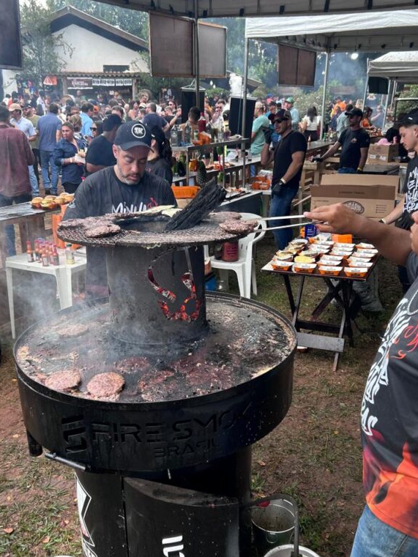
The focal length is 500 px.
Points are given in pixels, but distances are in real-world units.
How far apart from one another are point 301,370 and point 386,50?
41.7 feet

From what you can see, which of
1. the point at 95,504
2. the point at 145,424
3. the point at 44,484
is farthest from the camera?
the point at 44,484

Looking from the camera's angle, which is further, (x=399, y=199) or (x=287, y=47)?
(x=287, y=47)

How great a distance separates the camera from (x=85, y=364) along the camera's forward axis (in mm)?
2485

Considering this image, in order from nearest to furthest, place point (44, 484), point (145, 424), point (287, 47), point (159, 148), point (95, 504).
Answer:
point (145, 424)
point (95, 504)
point (44, 484)
point (159, 148)
point (287, 47)

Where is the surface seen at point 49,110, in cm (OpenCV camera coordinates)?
(-426, -447, 1349)

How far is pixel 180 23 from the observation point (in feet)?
25.0

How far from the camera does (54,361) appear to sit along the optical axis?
2551mm

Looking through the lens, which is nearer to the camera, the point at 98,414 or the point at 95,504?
the point at 98,414

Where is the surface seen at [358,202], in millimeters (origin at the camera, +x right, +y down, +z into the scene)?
(2115, -1071, 7093)

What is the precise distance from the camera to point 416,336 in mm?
1662

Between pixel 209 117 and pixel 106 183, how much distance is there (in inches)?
709

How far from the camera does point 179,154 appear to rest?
892cm

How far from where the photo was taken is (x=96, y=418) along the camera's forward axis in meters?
2.04

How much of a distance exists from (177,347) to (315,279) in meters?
6.20

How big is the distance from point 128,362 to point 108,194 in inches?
69.6

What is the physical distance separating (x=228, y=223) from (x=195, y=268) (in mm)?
286

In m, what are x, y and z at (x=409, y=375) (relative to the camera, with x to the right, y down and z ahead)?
(0.68, 0.33, 1.66)

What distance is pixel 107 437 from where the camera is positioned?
2059 mm

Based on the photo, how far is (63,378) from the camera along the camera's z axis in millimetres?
2268

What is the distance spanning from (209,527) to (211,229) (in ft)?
4.60

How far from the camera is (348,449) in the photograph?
4.09m
